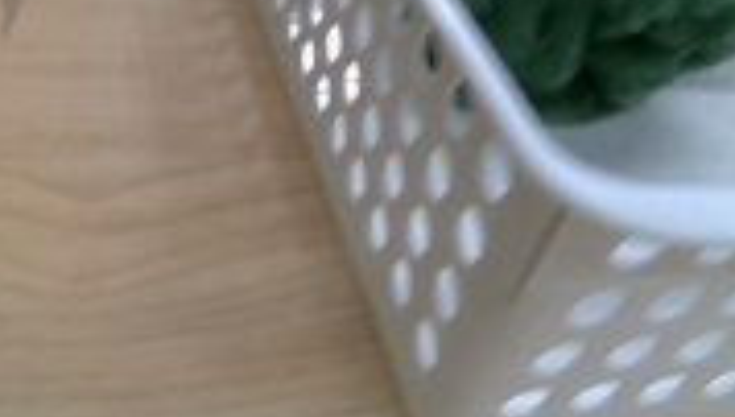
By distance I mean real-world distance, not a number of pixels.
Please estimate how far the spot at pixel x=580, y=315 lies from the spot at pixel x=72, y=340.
4 in

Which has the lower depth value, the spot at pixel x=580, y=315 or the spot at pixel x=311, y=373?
the spot at pixel x=580, y=315

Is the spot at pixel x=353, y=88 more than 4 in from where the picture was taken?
yes

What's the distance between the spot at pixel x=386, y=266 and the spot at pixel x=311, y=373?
1 in

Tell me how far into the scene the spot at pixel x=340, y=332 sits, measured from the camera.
8 in

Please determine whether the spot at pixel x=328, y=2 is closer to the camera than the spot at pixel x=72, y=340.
no

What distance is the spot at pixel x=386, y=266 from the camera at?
8 in

